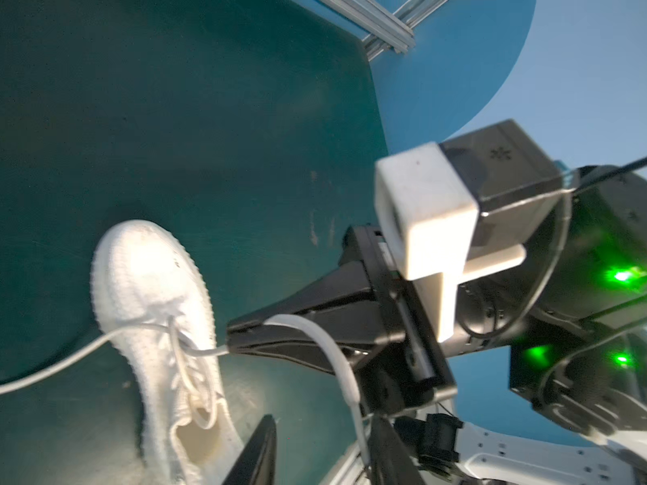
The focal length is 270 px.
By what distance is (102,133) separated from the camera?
265mm

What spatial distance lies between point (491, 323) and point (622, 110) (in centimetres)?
58.5

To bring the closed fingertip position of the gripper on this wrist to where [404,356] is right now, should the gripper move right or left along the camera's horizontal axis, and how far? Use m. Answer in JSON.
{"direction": "right", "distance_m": 0.043}

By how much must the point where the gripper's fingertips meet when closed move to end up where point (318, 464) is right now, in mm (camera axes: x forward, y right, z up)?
(296, -7, -253)

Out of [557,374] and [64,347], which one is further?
[64,347]

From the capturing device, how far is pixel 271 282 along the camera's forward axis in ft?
1.234

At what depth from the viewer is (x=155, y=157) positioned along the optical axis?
295 mm

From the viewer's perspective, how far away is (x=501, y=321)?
15.3cm

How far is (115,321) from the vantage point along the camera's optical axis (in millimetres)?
222

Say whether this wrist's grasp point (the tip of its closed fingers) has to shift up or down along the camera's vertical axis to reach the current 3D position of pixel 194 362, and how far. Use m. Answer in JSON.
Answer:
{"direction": "down", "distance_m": 0.045}

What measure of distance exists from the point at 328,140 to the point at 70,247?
40.2 centimetres

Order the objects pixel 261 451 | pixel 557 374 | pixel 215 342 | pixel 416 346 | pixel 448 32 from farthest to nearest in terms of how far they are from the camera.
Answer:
pixel 448 32 → pixel 215 342 → pixel 557 374 → pixel 416 346 → pixel 261 451

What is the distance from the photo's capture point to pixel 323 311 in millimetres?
142

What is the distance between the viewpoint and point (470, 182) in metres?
0.082

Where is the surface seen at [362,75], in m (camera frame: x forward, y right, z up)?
(0.634, 0.088, 0.345)

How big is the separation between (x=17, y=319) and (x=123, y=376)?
8.8 cm

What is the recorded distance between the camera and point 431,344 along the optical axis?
134 mm

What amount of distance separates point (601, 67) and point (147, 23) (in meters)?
0.692

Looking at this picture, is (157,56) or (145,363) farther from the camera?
(157,56)

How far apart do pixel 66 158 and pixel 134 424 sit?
0.232m

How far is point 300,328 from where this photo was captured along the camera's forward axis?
0.419ft

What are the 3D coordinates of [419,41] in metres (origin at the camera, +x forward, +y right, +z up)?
(0.622, 0.208, 0.405)

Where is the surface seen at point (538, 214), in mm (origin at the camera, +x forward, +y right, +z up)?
(90, 71, 8)

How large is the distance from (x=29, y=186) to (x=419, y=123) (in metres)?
0.658

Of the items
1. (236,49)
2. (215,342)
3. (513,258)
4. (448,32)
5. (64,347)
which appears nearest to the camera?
(513,258)

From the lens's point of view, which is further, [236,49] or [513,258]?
[236,49]

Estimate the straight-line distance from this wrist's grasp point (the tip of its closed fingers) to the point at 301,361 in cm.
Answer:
5.9
